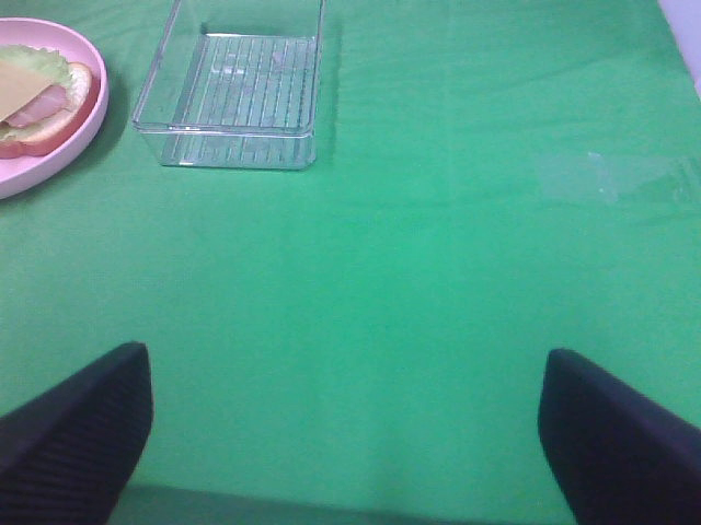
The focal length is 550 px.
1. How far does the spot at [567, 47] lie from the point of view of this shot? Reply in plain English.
Seen from the camera, the spot at [567, 47] lies at a depth of 515 mm.
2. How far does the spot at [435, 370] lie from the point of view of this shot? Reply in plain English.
Seen from the camera, the spot at [435, 370] lies at a depth of 337 mm.
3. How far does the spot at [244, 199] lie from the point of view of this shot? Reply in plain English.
Seen from the camera, the spot at [244, 199] lies at a depth of 414 mm.
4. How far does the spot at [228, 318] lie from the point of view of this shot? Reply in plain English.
Seen from the camera, the spot at [228, 318] lies at a depth of 357 mm.
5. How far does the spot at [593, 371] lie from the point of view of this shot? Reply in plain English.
Seen from the camera, the spot at [593, 371] lies at a depth of 108 mm.
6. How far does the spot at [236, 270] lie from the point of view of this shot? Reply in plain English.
Seen from the camera, the spot at [236, 270] lies at a depth of 378 mm.
